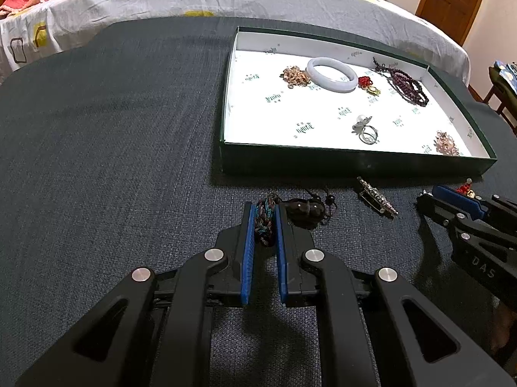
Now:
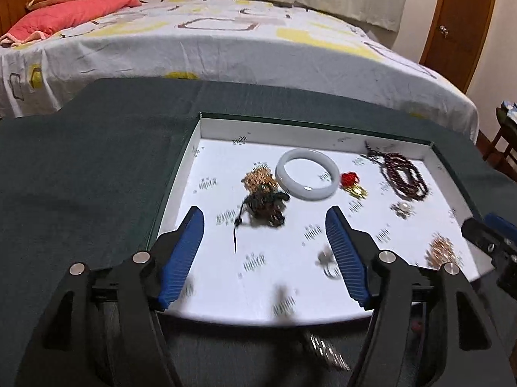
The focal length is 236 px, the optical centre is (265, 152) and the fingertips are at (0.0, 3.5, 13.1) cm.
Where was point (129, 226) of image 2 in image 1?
[186, 110]
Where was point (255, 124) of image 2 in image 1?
[284, 37]
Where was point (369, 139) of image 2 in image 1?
[376, 56]
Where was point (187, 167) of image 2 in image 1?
[232, 66]
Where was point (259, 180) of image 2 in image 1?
[297, 73]
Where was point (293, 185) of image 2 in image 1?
[322, 79]
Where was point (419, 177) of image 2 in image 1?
[420, 89]
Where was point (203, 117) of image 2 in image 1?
[241, 30]
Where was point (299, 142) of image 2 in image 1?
[320, 54]
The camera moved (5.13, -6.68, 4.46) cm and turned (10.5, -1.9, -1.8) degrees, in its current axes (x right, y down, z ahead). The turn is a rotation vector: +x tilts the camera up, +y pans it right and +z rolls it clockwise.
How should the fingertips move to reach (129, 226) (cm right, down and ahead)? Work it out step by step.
Same point in image 1: (186, 110)
Lens distortion: too large to triangulate
Estimated depth ≈ 17.2 cm
Right of the camera ≈ -11.8 cm
Down from the camera ≈ 6.4 cm
Offset = (right, down, depth) − fingertips = (-11.8, 6.4, 17.2) − (0.0, 3.5, 13.1) = (-11.8, 2.9, 4.1) cm
Between the fingers? no
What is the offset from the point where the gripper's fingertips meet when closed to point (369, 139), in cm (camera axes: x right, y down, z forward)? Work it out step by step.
Same point in image 1: (376, 56)
Lens distortion: too large to triangulate
Estimated depth ≈ 28.1 cm
Right of the camera ≈ 13.3 cm
Down from the camera ≈ -1.6 cm
Offset = (right, down, depth) − fingertips = (13.3, -1.6, 28.1) − (0.0, 3.5, 13.1) = (13.3, -5.1, 15.0) cm
Between the fingers? no
